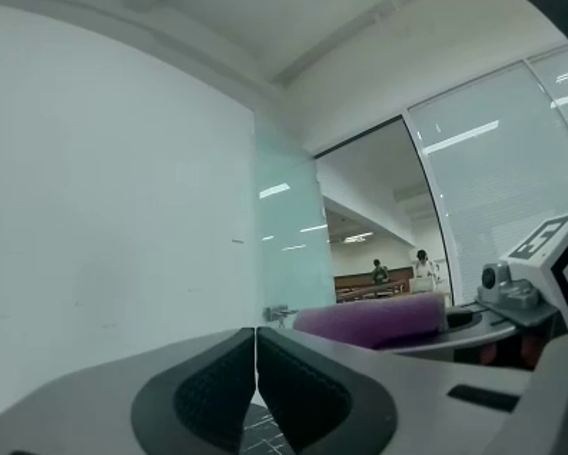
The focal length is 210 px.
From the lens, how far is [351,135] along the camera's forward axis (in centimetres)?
186.4

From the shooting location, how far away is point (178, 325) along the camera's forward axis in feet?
2.702

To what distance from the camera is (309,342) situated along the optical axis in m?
0.090

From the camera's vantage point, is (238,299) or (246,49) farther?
(246,49)

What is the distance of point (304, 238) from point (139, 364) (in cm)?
159.4

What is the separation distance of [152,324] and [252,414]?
520 mm

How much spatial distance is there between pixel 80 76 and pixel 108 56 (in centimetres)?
23.1

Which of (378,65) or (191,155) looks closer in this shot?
(191,155)

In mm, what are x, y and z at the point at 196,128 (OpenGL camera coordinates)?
(-499, 587, -1128)

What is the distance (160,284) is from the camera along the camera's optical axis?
2.673 ft

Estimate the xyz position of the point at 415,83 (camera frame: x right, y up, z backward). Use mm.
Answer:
(1154, 1210, -1529)

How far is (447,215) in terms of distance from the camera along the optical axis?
1.341 m

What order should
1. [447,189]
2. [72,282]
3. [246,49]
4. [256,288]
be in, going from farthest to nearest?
[246,49] → [447,189] → [256,288] → [72,282]

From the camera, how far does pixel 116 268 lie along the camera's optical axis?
27.07 inches

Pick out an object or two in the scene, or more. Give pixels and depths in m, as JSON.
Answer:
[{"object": "pale wall", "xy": [56, 193], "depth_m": 0.546}]

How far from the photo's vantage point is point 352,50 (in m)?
1.904

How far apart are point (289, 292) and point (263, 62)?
7.904 feet

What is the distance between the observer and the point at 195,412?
2.31 inches
